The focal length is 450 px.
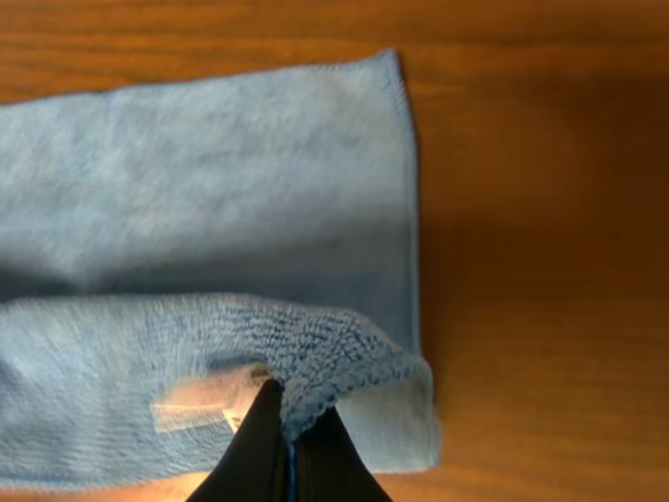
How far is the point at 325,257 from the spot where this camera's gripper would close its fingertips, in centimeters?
10.4

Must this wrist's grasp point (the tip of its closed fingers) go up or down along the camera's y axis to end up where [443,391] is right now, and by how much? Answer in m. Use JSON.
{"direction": "down", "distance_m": 0.020}

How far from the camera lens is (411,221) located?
0.193 m

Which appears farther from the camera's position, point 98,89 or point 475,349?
point 98,89

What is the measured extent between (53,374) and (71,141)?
115 mm

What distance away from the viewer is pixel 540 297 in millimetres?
183

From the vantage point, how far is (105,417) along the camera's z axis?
16.9 centimetres

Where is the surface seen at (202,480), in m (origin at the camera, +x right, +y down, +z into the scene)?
(-0.054, 0.093, 0.179)

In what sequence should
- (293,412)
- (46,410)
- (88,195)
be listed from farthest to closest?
(88,195)
(46,410)
(293,412)

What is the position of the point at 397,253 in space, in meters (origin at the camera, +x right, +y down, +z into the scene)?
(0.026, 0.001, 0.191)

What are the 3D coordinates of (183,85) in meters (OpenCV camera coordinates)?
(-0.074, -0.081, 0.214)

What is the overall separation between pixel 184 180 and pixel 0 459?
0.138 meters

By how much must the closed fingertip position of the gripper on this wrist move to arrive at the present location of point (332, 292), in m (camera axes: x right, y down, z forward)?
(0.008, -0.017, 0.096)

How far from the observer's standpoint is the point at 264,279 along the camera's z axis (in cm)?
19.3

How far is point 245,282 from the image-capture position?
19.4cm

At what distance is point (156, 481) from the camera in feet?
0.589

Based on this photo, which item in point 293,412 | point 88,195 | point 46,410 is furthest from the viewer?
point 88,195

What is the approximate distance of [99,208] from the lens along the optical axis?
206mm

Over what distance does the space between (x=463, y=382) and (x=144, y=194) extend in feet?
0.529

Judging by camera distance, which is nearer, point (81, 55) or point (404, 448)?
point (404, 448)

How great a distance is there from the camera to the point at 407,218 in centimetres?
19.3

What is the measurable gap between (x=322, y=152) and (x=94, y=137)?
0.115 m

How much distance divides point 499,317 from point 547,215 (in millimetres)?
45

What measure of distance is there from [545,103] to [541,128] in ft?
0.037

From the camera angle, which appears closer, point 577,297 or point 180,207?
point 577,297

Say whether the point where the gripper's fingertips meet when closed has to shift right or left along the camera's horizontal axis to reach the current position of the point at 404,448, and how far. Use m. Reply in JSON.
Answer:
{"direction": "right", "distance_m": 0.035}

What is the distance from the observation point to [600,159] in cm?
19.0
